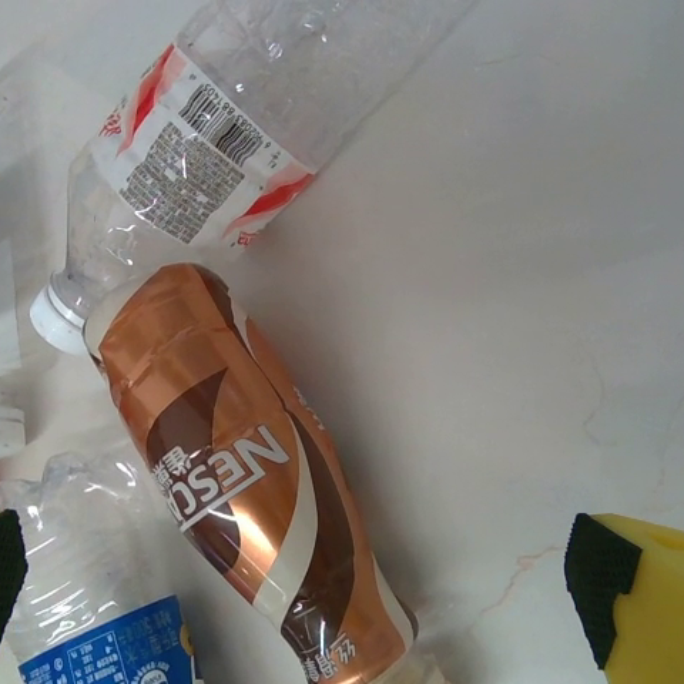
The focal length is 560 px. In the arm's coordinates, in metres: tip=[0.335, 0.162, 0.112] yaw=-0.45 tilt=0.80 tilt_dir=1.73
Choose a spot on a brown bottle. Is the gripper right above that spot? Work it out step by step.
Brown bottle: at (228, 469)
Going straight down, the gripper lands at: (451, 491)
Offset right in the picture ≈ -0.046 m
Offset up in the picture ≈ 0.008 m
Picture right, in the arm's axes = (cos(yaw), sin(yaw)) = (cos(-0.45), sin(-0.45)) = (0.900, -0.435)
Picture up, in the arm's axes = (-sin(yaw), cos(yaw)) = (0.435, 0.900)
Move = offset right × picture right + offset up × picture up = -0.046 × (0.900, -0.435) + 0.008 × (0.435, 0.900) = (-0.038, 0.027) m
Goal = tip + move = (0.335, 0.162) + (-0.038, 0.027) = (0.297, 0.189) m
Length of the move = √((-0.038)² + 0.027²) = 0.047 m
Lined up (within 0.02 m)? 0.047 ≥ 0.02, so no
